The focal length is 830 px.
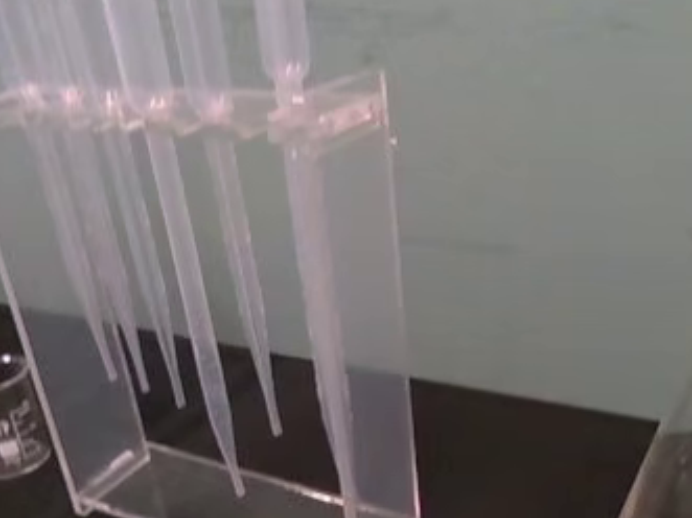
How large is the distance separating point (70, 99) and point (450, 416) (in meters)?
0.228

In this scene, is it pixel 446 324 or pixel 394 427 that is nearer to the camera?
pixel 394 427

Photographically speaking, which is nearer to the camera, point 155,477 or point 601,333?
point 155,477

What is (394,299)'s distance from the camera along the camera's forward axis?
286 mm

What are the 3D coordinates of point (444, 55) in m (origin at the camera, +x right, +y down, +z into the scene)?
(0.078, -0.157, 0.655)

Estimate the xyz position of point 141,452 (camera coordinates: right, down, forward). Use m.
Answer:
(-0.098, 0.093, 0.399)

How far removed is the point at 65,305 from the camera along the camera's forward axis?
350 millimetres

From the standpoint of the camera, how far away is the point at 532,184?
2.127 ft

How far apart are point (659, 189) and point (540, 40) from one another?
0.139 metres

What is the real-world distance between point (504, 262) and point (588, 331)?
0.296ft

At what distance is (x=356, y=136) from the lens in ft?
0.838

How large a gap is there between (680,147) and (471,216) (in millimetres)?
179

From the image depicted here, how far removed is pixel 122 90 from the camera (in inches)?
11.27

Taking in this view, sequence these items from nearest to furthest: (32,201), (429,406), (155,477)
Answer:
(32,201) → (155,477) → (429,406)

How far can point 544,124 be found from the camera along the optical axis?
62.8 cm

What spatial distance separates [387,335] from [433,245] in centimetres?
43.6

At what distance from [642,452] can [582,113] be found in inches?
12.44

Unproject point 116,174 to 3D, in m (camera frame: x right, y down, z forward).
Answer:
(-0.078, -0.028, 0.294)

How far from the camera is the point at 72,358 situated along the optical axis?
0.358m

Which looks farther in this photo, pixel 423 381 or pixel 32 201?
pixel 423 381

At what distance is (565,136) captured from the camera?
621 millimetres

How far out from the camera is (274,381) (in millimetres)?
465

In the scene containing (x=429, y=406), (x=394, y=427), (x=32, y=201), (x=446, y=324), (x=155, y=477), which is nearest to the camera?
(x=394, y=427)
